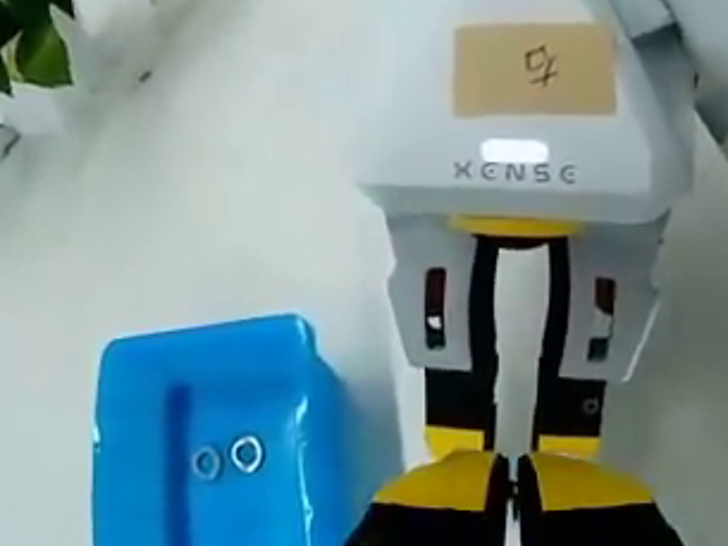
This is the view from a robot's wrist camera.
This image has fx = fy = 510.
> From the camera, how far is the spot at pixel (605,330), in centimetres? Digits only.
14.3
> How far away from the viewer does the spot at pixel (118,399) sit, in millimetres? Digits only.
234
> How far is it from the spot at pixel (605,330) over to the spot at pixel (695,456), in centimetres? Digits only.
10.6
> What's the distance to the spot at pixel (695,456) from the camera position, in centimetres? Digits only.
18.1
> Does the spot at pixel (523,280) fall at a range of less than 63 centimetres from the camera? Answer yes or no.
yes
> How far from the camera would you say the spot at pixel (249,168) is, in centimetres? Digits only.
35.7
